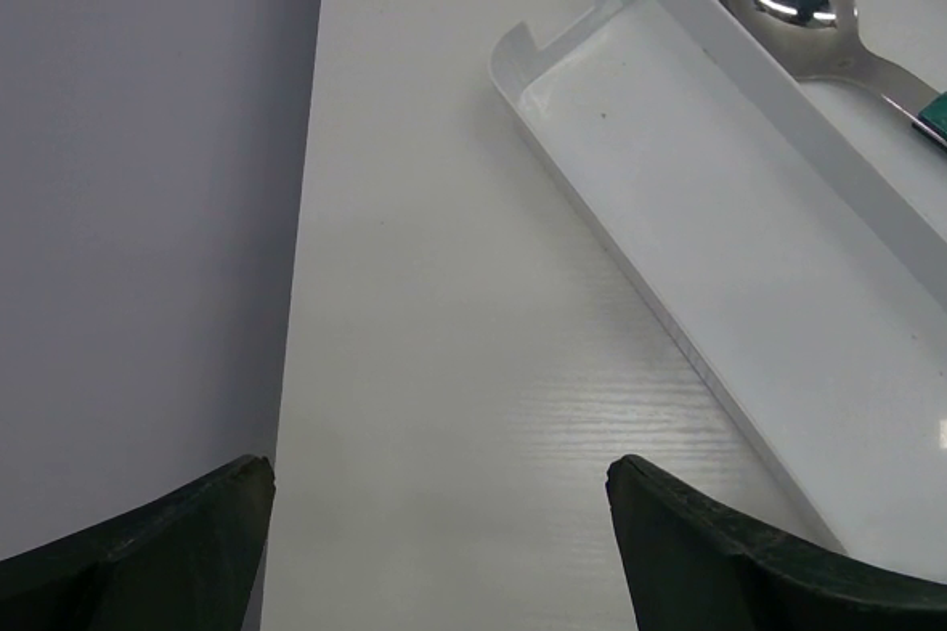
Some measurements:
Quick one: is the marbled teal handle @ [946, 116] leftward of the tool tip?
nope

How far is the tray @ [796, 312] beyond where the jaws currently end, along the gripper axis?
Roughly 8.3 cm ahead of the tips.

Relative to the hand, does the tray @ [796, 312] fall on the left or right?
From what I can see, right.

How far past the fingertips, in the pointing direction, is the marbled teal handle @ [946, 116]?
Estimated 12.2 cm.

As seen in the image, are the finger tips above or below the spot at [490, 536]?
In the image, the finger tips are above the spot at [490, 536].

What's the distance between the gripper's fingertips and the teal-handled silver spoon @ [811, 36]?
approx 21.4 cm

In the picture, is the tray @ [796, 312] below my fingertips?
Nope.

